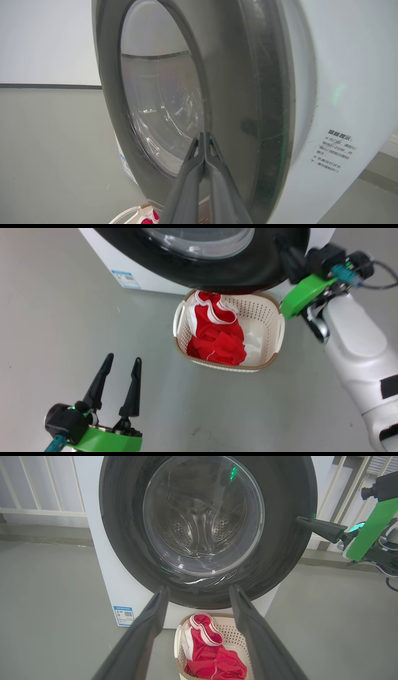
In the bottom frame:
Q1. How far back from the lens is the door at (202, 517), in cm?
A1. The door at (202, 517) lies at roughly 43.8 centimetres from the camera.

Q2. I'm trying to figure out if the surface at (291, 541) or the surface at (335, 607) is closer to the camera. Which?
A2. Between the surface at (291, 541) and the surface at (335, 607), the one that comes first in depth is the surface at (291, 541).

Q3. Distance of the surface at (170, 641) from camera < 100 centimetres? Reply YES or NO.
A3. YES

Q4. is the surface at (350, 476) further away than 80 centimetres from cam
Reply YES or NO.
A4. YES

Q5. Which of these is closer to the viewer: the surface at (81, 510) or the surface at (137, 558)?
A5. Of the two, the surface at (81, 510) and the surface at (137, 558), the one nearest the camera is the surface at (137, 558).

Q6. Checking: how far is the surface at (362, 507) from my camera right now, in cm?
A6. The surface at (362, 507) sits 121.4 centimetres from the camera.

